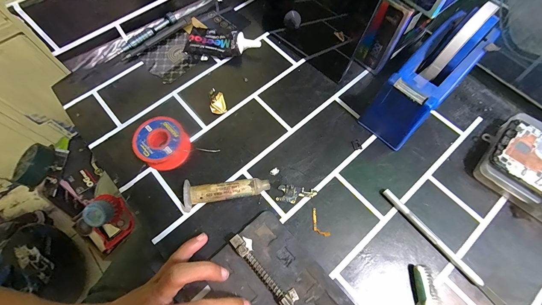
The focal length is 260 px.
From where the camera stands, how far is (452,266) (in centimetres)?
25.5

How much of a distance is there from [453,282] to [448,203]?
7.9cm

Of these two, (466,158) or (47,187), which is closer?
(466,158)

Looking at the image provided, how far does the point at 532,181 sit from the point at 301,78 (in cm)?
26.8

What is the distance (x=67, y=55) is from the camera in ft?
1.081

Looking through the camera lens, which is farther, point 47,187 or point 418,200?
point 47,187

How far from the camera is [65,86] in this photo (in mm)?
340

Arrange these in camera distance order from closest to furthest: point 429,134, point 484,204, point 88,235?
point 484,204
point 429,134
point 88,235

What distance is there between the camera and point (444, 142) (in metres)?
0.311

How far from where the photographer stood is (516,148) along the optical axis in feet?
0.905

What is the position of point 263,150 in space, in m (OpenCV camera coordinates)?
(-0.009, -0.002, 0.304)

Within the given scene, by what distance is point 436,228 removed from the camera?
0.272 metres

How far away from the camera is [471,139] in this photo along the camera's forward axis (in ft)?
1.018

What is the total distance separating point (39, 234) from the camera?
2.860 ft

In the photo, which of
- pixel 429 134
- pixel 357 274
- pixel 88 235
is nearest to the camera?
pixel 357 274

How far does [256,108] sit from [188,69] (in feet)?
0.368

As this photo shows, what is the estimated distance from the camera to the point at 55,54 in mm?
319

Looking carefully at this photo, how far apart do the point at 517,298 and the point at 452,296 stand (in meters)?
0.063

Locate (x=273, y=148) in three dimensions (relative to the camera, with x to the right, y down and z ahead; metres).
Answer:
(0.003, -0.005, 0.307)

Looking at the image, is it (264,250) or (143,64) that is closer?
(264,250)

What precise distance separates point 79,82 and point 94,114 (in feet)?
0.181

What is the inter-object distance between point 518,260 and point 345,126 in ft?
0.709

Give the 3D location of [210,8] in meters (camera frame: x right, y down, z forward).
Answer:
(-0.094, -0.225, 0.407)
